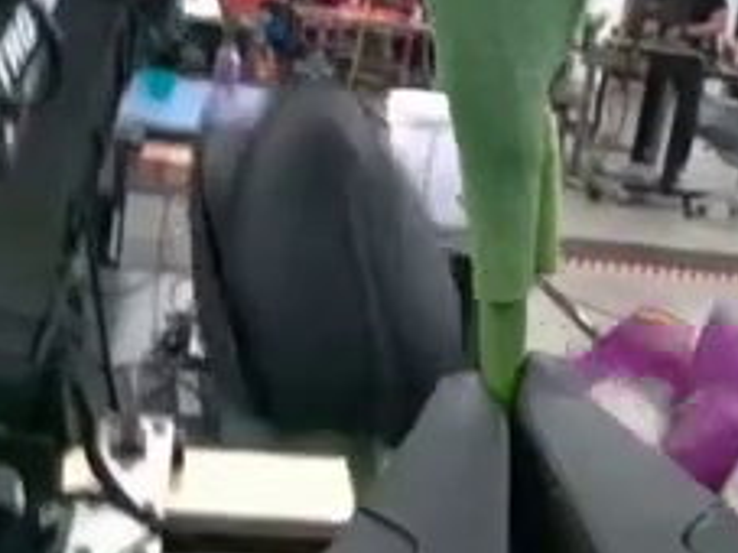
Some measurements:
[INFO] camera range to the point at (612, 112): 485cm.
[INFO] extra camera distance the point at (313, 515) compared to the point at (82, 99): 12cm.
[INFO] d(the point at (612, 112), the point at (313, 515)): 444cm.
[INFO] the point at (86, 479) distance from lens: 63cm.
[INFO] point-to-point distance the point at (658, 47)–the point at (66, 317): 463cm.
